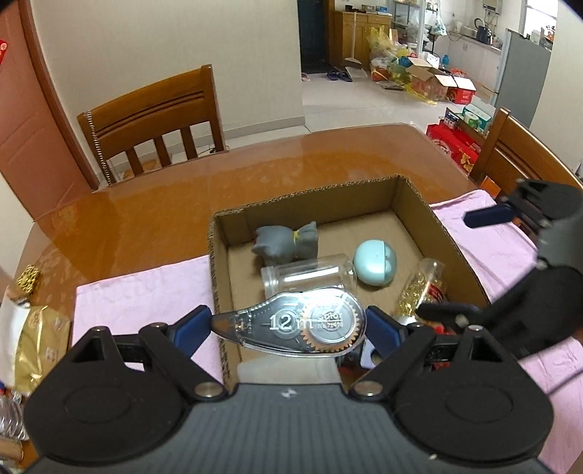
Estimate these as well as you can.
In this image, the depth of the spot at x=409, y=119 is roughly 2.1 m.
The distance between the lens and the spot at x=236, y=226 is 0.3 m.
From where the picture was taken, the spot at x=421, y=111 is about 2.3 m away.
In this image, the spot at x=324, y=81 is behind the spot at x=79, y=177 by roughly 1.2 m.
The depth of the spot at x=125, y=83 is 1.4 m.
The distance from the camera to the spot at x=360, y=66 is 3.0 m.
